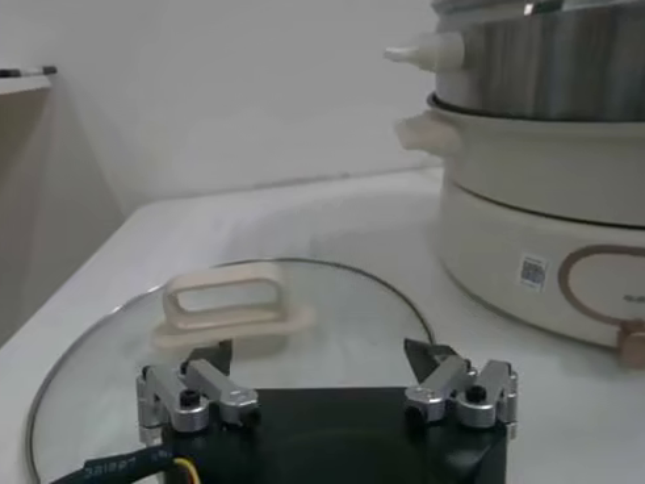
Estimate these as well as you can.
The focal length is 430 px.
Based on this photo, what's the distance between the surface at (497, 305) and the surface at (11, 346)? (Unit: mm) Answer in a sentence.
The vector from the surface at (497, 305) to the surface at (11, 346) has a length of 397 mm.

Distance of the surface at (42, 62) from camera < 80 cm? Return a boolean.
true

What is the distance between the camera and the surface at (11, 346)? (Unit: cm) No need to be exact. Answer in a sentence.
Along the camera's viewing axis, the surface at (11, 346) is 35 cm out.

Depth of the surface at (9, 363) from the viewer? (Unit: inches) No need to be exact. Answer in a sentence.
The surface at (9, 363) appears at a camera distance of 13 in.

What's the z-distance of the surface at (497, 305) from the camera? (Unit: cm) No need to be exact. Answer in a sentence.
The surface at (497, 305) appears at a camera distance of 32 cm.

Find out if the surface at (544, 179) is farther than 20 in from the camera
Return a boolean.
false

